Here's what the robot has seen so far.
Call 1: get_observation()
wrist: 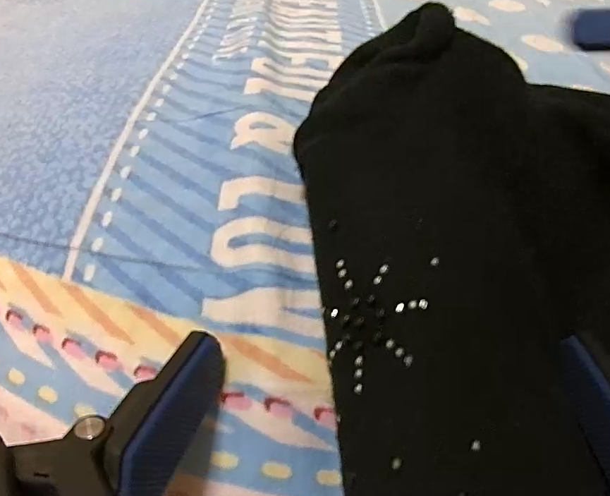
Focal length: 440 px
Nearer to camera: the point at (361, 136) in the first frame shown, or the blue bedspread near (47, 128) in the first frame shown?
the point at (361, 136) in the first frame shown
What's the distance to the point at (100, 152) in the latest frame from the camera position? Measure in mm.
Depth: 166 mm.
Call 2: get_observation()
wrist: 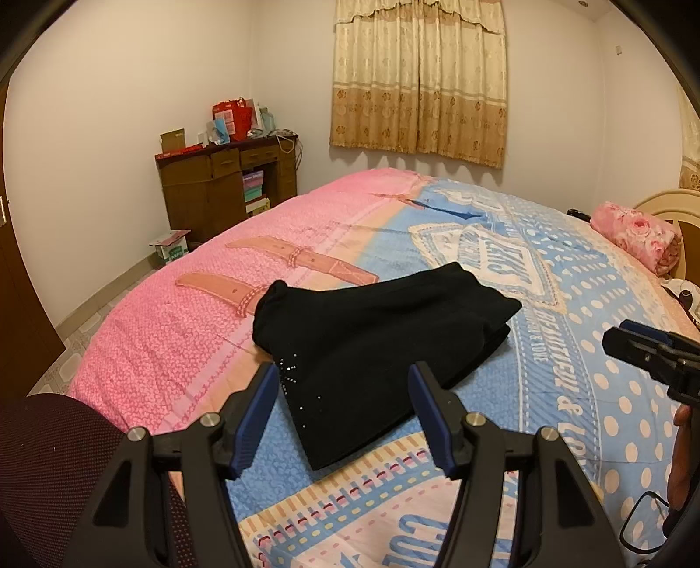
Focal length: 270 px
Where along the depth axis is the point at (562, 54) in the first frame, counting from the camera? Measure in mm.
The camera is 234 mm from the point at (562, 54) in the first frame.
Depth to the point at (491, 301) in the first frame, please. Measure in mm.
Depth: 98 mm.
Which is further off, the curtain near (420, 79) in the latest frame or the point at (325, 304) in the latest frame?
It's the curtain near (420, 79) in the latest frame.
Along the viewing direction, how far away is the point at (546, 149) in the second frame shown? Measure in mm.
Somewhere near 1463 mm.
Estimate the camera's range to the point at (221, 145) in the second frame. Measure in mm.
1395 mm, roughly.
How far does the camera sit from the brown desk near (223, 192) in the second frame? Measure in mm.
Close to 1560 mm.
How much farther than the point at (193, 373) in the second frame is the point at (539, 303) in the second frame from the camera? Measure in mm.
Approximately 123 mm.
